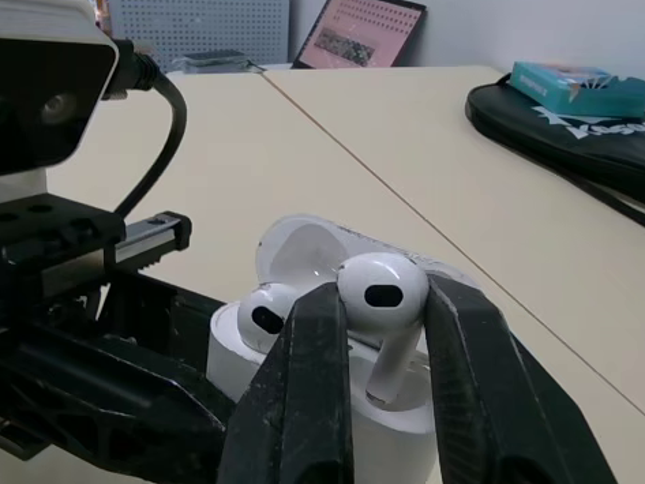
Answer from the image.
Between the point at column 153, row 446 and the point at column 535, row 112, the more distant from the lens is the point at column 535, row 112.
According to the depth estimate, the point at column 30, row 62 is 11 cm from the camera.
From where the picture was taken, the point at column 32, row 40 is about 11 cm away.
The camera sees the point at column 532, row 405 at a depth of 6 cm.
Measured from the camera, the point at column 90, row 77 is 13 cm away.
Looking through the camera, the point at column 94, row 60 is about 13 cm away.
